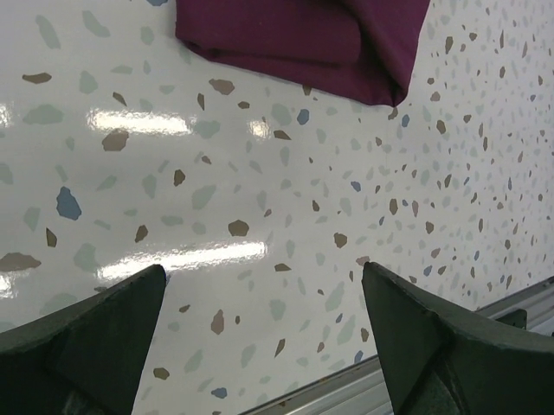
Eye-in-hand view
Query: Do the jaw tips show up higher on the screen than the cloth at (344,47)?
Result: no
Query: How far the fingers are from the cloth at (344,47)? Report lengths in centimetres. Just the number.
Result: 21.8
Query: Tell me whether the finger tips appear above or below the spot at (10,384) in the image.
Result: above
